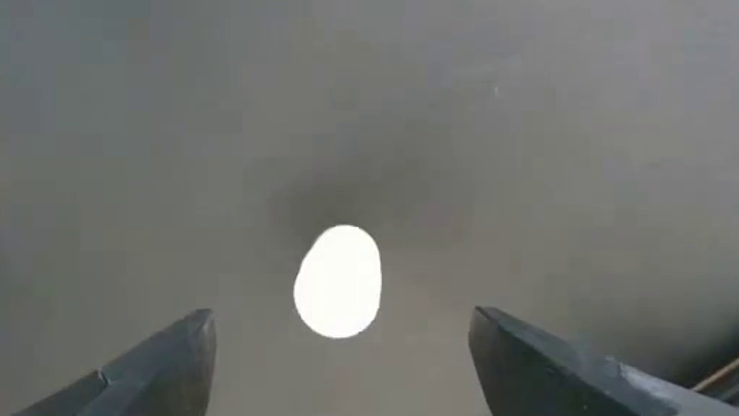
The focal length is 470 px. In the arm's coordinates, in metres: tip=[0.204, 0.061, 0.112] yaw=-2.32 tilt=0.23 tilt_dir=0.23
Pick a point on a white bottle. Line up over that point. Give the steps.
White bottle: pixel (339, 282)
Spot straight below the gripper: (380, 237)
Offset right in the image ≈ -0.012 m
Offset up in the image ≈ -0.006 m
Image right, in the arm's axes = (cos(yaw), sin(yaw)) = (cos(-2.32), sin(-2.32)) = (-0.681, -0.732)
Image up, in the arm's axes = (-sin(yaw), cos(yaw)) = (0.732, -0.681)
Move = offset right × image right + offset up × image up = -0.012 × (-0.681, -0.732) + (-0.006) × (0.732, -0.681) = (0.004, 0.013) m
Target = tip + move = (0.204, 0.061) + (0.004, 0.013) = (0.208, 0.074) m
Distance to move = √(0.004² + 0.013²) = 0.014 m
Lined up before moving (within 0.02 m)? 0.014 < 0.02, so yes
